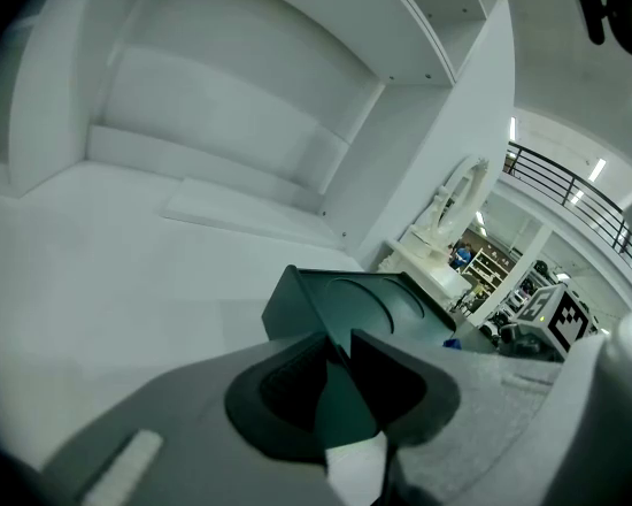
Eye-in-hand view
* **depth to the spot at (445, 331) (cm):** 20.4
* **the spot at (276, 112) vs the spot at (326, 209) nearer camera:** spot at (276, 112)
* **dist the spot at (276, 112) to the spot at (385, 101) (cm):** 32.3
